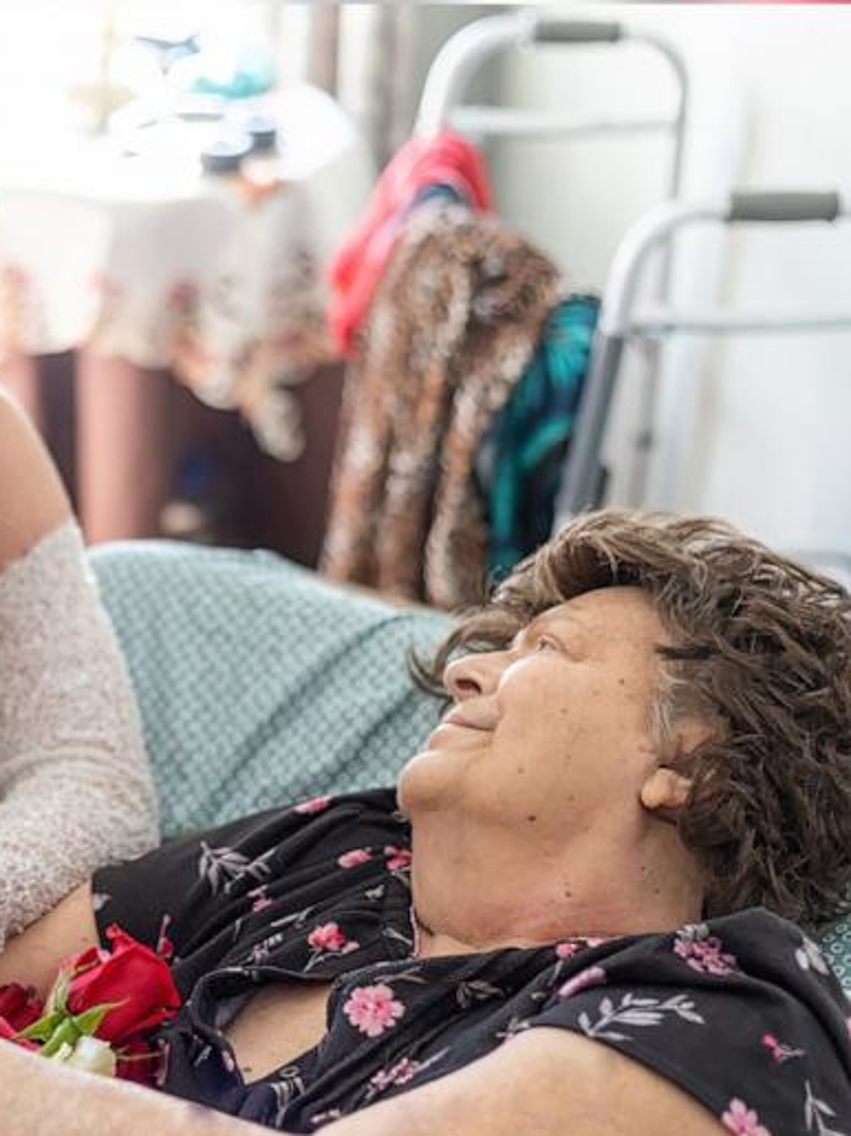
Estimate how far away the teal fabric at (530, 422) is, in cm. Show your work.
Opposite edges: (563, 297), (497, 584)
Actual size ≈ 31.2 cm
Apparent size = √((563 - 497)² + (584 - 297)²) = 294 px
Focal length ≈ 1990 px
Depth = focal length × actual size / apparent size = 1990 × 31.2 / 294 = 211.2 cm
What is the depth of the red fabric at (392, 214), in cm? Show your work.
Opposite edges: (484, 163), (326, 322)
Actual size ≈ 27.6 cm
Apparent size = √((484 - 326)² + (322 - 163)²) = 224 px
Depth = focal length × actual size / apparent size = 1990 × 27.6 / 224 = 245.2 cm
